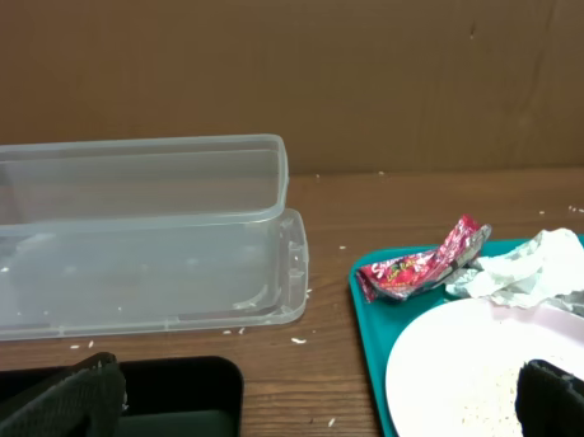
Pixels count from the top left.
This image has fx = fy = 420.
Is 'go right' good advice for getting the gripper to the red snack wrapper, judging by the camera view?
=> Yes.
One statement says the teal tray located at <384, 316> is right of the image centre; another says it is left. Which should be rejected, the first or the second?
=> The second.
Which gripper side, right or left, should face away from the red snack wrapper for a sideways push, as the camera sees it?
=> Left.
